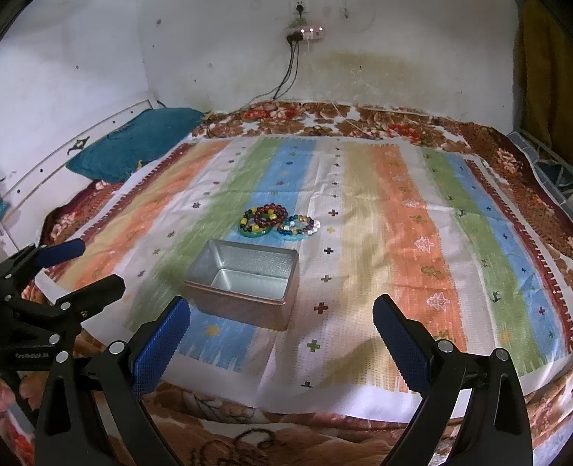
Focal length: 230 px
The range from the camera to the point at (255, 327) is 29.4 centimeters.
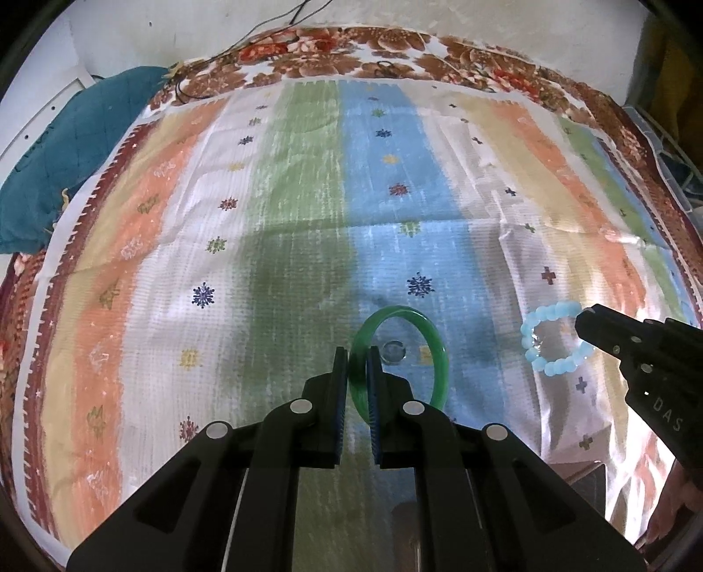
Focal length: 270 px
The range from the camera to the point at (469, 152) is 30.7 centimeters.
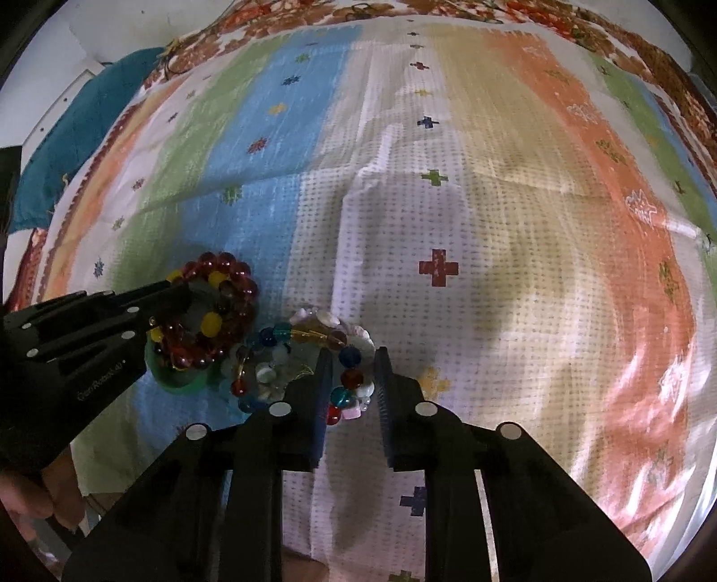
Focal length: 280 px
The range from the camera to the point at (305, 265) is 14.9 centimeters.
